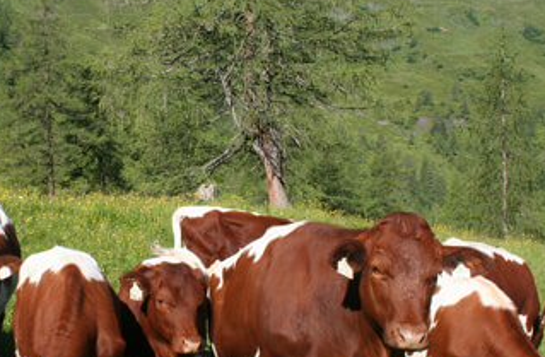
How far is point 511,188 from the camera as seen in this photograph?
54.9 meters

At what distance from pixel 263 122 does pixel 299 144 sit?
151cm

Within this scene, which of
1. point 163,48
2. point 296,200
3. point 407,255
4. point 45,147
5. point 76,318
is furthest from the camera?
point 45,147

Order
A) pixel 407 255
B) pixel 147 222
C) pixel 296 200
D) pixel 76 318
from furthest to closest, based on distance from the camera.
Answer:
pixel 296 200, pixel 147 222, pixel 76 318, pixel 407 255

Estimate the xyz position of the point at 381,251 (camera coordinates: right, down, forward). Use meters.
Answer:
(0.76, 0.52, 5.16)

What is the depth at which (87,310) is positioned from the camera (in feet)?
20.4

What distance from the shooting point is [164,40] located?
2294 cm

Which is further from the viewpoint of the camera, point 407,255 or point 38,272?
point 38,272

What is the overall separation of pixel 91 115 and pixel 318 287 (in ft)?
170

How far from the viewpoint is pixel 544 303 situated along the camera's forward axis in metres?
17.5

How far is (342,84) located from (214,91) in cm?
436

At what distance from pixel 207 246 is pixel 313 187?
97.1 ft

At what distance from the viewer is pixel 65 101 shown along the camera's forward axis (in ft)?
174

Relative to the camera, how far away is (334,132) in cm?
2446

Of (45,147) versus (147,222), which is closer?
(147,222)

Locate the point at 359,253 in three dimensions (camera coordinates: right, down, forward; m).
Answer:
(0.61, 0.54, 5.22)

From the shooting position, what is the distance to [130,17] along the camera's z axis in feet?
79.8

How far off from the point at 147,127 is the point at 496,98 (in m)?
37.3

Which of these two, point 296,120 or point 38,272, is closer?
point 38,272

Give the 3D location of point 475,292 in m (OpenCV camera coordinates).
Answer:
(2.03, 1.15, 7.47)

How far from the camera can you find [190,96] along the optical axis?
2376 cm

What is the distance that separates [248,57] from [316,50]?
2.44m

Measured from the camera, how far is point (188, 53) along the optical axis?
23514mm
